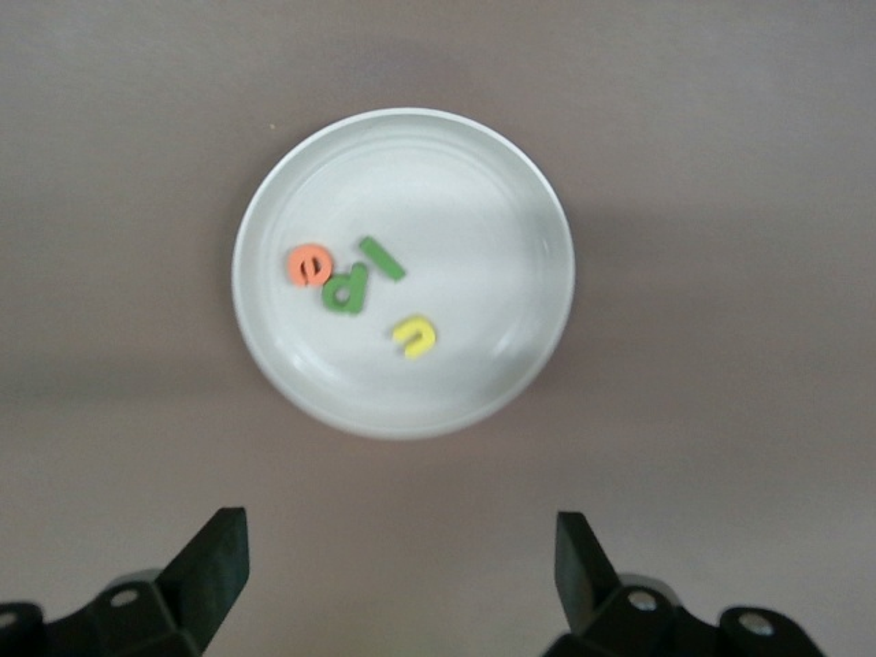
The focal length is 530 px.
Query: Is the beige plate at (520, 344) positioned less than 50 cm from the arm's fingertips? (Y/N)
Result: Y
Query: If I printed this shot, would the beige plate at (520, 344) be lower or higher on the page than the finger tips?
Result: higher
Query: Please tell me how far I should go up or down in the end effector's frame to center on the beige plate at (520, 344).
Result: 2.9 cm up
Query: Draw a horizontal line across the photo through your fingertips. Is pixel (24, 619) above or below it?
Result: below
